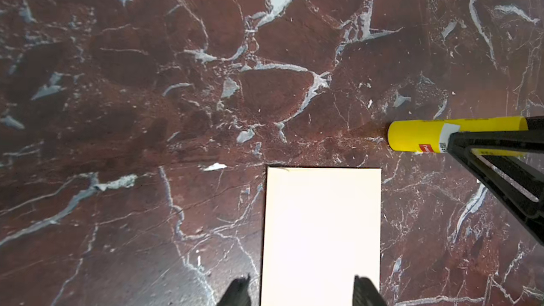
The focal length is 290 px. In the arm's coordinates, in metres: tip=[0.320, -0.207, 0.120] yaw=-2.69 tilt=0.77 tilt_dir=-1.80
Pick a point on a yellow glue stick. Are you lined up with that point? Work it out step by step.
Yellow glue stick: pixel (413, 135)
Going straight down, the gripper lands at: (215, 226)
Error right in the picture: about 0.155 m
Error up in the picture: about 0.057 m
Picture right, in the arm's axes = (cos(yaw), sin(yaw)) = (cos(-2.69), sin(-2.69)) = (-0.900, -0.436)
Picture up, in the arm's axes = (-sin(yaw), cos(yaw)) = (0.436, -0.900)
Move = error right * picture right + error up * picture up = 0.155 * (-0.900, -0.436) + 0.057 * (0.436, -0.900) = (-0.115, -0.119) m
Target = tip + move = (0.320, -0.207) + (-0.115, -0.119) = (0.205, -0.326) m
Length of the move = sqrt((-0.115)^2 + (-0.119)^2) = 0.165 m
Lined up (within 0.02 m)? 0.165 >= 0.02, so no
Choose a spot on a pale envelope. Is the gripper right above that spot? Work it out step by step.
Pale envelope: pixel (321, 228)
Going straight down, the gripper lands at: (215, 226)
Error right in the picture: about 0.081 m
Error up in the picture: about -0.010 m
Picture right, in the arm's axes = (cos(yaw), sin(yaw)) = (cos(-2.69), sin(-2.69)) = (-0.900, -0.436)
Picture up, in the arm's axes = (-sin(yaw), cos(yaw)) = (0.436, -0.900)
Move = error right * picture right + error up * picture up = 0.081 * (-0.900, -0.436) + (-0.010) * (0.436, -0.900) = (-0.077, -0.026) m
Target = tip + move = (0.320, -0.207) + (-0.077, -0.026) = (0.243, -0.233) m
Length of the move = sqrt((-0.077)^2 + (-0.026)^2) = 0.081 m
Lined up (within 0.02 m)? 0.081 >= 0.02, so no
